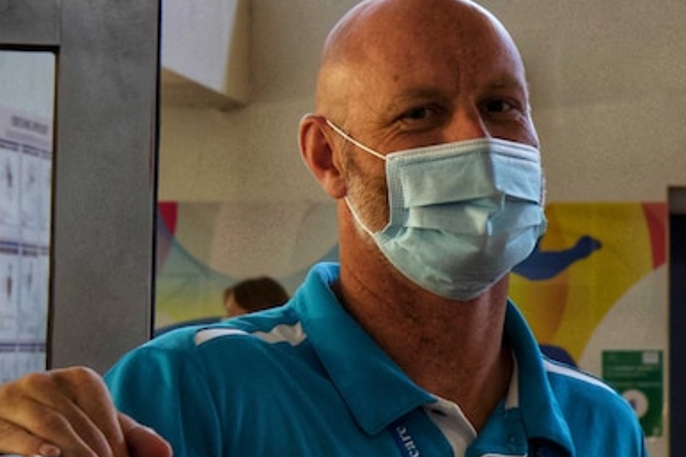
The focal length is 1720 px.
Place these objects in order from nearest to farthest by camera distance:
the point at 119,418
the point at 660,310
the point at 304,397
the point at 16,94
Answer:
the point at 119,418 → the point at 304,397 → the point at 16,94 → the point at 660,310

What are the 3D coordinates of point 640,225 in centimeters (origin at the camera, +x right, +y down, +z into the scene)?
(93, -1, 545)

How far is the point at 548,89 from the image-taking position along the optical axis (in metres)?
5.50

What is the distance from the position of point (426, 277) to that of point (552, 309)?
152 inches

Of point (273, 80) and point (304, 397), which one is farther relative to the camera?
point (273, 80)

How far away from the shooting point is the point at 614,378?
213 inches

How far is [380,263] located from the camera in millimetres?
1651

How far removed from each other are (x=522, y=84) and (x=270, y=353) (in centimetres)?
37

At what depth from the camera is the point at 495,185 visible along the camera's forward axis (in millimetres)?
1687

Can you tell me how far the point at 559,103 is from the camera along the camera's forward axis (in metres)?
5.50

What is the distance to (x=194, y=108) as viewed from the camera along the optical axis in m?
5.67

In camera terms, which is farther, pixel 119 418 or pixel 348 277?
pixel 348 277

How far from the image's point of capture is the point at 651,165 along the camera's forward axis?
5467 millimetres

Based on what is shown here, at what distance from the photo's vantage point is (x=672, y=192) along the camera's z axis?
5.54m

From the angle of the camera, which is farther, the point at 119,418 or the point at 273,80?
the point at 273,80

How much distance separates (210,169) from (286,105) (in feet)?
1.07

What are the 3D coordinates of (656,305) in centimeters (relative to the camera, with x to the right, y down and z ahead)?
(98, 24, 543)

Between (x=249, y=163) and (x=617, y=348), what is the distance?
4.34ft

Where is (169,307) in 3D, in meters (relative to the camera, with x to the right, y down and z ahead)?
(-0.56, 0.25, 5.55)

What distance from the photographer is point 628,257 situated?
543cm

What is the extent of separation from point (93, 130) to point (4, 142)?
25cm

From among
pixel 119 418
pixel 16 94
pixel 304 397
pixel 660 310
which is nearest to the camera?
pixel 119 418

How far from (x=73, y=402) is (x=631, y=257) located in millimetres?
4558
